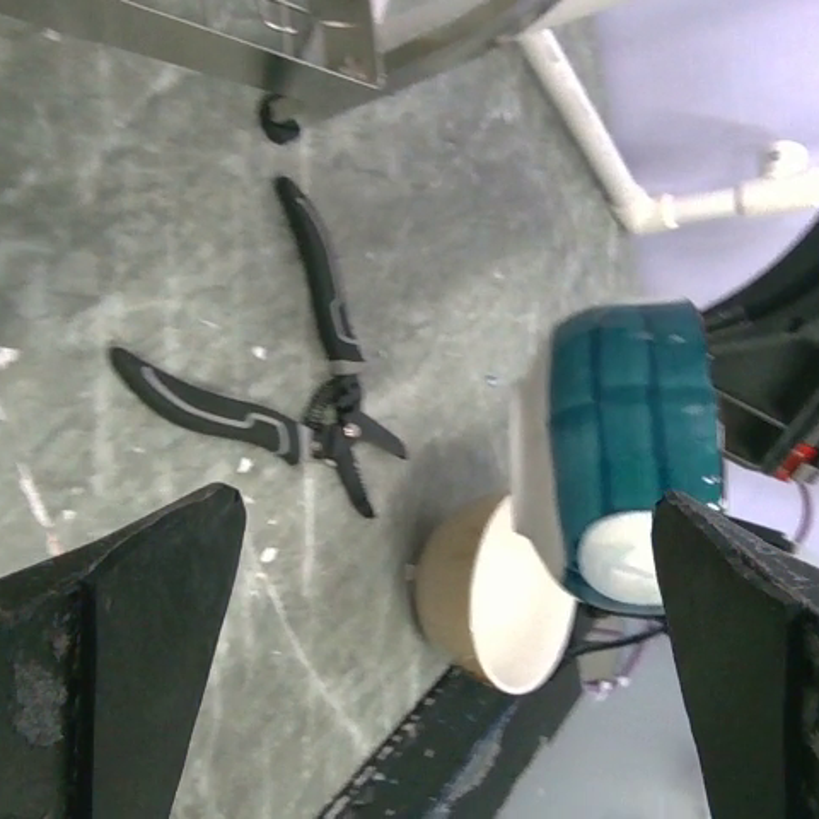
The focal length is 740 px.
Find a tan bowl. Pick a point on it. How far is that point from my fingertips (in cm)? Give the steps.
Where the fingertips would meet: pixel (444, 501), depth ≈ 14.9 cm
Tan bowl: pixel (493, 606), depth ≈ 43.7 cm
Forward = object depth − fingertip depth = 43.7 − 14.9 = 28.8 cm
Right of the fingertips ≈ 1.8 cm
Down from the fingertips ≈ 9.6 cm
Total distance = √(forward² + right² + down²) = √(28.8² + 1.8² + 9.6²) = 30.4 cm
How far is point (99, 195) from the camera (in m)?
0.283
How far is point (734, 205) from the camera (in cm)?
64.6
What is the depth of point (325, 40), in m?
0.323
